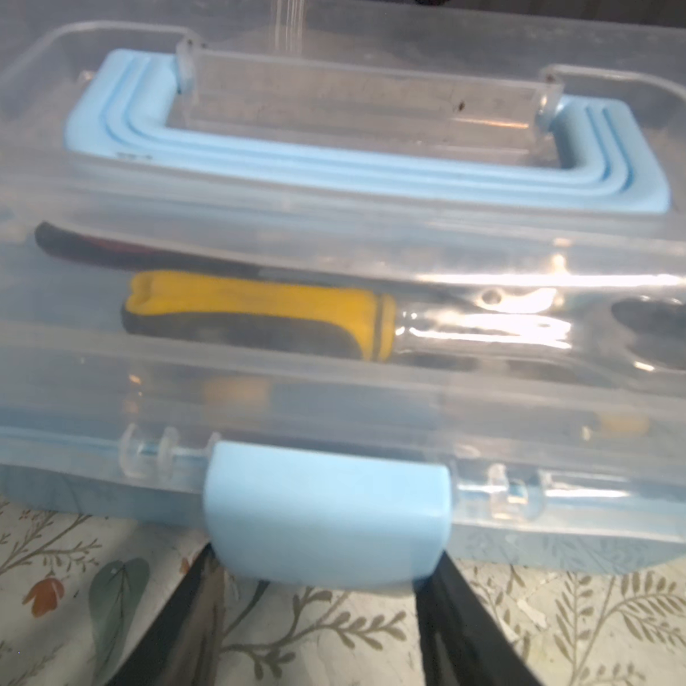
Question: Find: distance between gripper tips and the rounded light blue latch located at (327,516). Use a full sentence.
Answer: The distance from the fingertips to the rounded light blue latch located at (327,516) is 38 mm.

